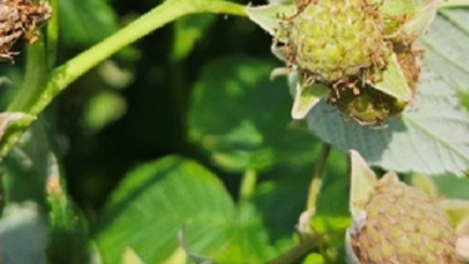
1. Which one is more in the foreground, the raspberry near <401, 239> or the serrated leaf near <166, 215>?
raspberry
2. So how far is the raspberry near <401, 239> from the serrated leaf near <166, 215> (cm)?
6.9
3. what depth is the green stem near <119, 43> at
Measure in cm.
22.4
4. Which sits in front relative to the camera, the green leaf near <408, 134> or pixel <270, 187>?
green leaf near <408, 134>
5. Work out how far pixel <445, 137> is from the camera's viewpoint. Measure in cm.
24.3
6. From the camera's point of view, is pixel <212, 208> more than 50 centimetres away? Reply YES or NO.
NO
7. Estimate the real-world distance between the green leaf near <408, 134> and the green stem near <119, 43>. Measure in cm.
4.4
